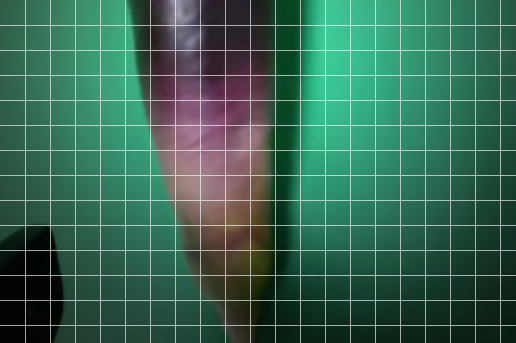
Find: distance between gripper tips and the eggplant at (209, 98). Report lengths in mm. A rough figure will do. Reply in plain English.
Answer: The gap is 51mm.
